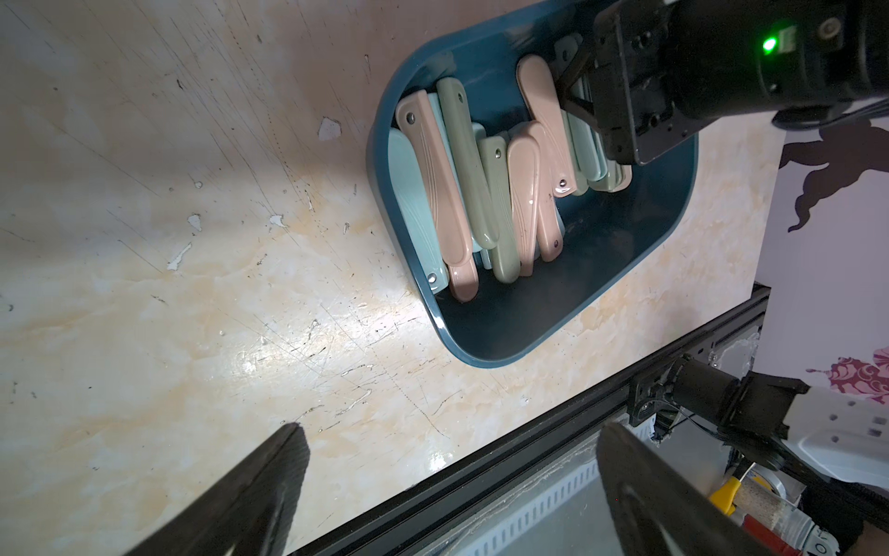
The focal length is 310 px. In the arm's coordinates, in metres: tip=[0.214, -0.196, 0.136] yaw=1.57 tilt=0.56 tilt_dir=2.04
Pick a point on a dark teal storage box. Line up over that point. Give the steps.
Dark teal storage box: pixel (492, 329)
Where the gripper would land: (353, 314)
Error right in the image ≈ 0.078 m
Error up in the image ≈ -0.010 m
Image right, in the arm's axes = (cos(yaw), sin(yaw)) = (cos(1.57), sin(1.57)) = (0.001, 1.000)
Image up, in the arm's axes = (-sin(yaw), cos(yaw)) = (-1.000, 0.001)
Move = error right * image right + error up * image up = 0.078 * (0.001, 1.000) + (-0.010) * (-1.000, 0.001) = (0.010, 0.078) m
Target = tip + move = (0.214, -0.196) + (0.010, 0.078) = (0.224, -0.118) m
Distance to move = sqrt(0.010^2 + 0.078^2) = 0.079 m
Lined up before the move (within 0.02 m)? 0.079 >= 0.02, so no
